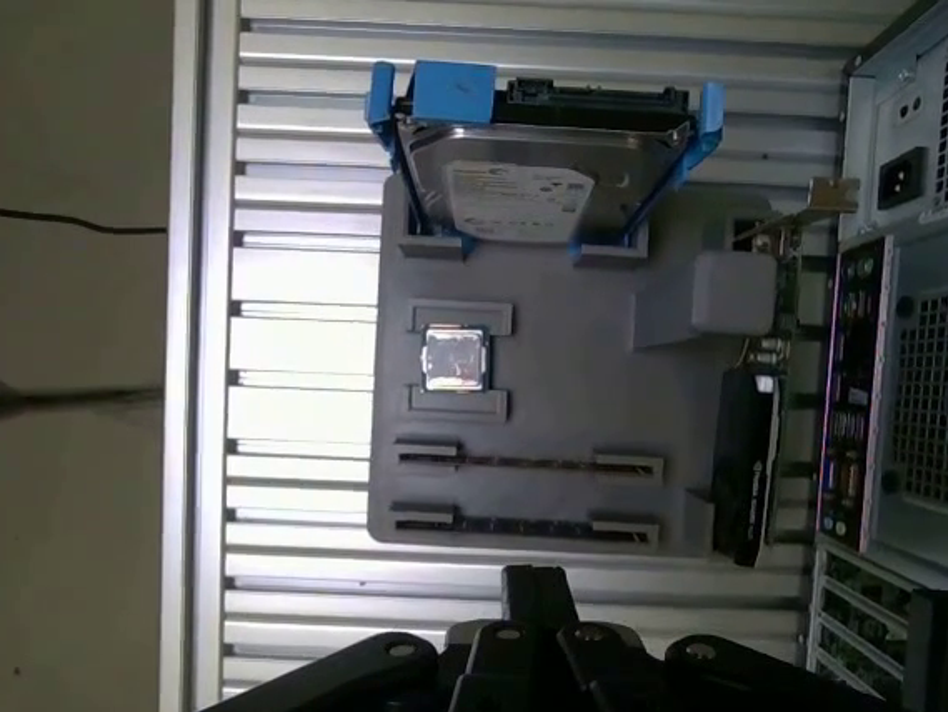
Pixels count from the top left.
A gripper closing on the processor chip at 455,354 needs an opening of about 3.6 cm.
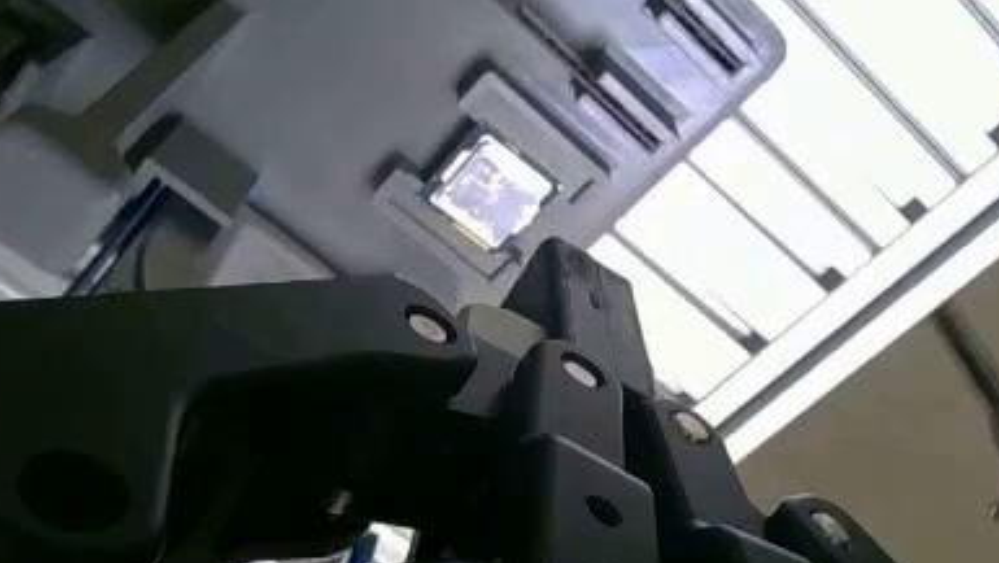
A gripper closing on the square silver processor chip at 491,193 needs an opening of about 3.5 cm.
